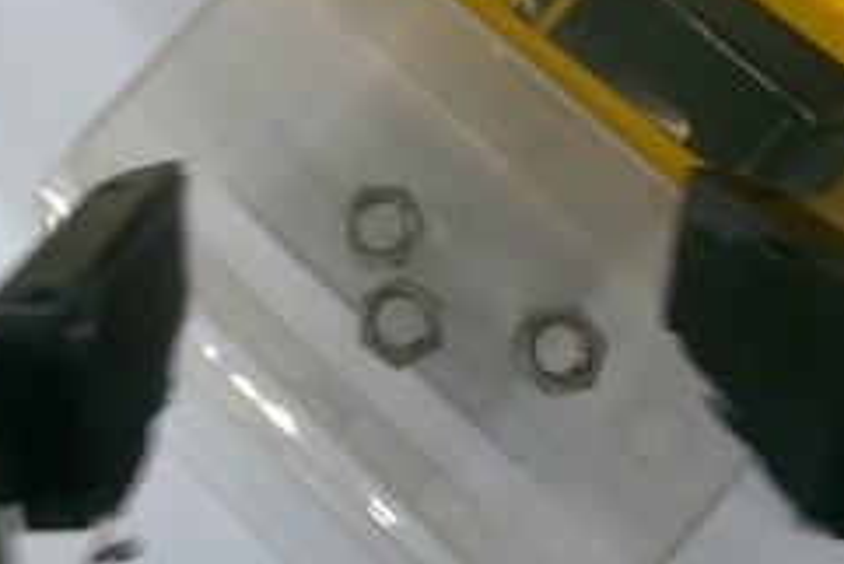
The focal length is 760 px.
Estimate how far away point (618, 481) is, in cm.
21.5
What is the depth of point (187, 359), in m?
0.225
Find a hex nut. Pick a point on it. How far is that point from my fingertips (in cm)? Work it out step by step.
Where the fingertips would meet: pixel (412, 233), depth: about 11.2 cm
Hex nut: pixel (562, 317), depth: about 21.7 cm
Forward = object depth - fingertip depth = 21.7 - 11.2 = 10.5 cm
Right of the fingertips: about 5.1 cm
Down from the fingertips: about 3.2 cm
Distance = sqrt(forward^2 + right^2 + down^2) = sqrt(10.5^2 + 5.1^2 + 3.2^2) = 12.1 cm
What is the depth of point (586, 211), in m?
0.225
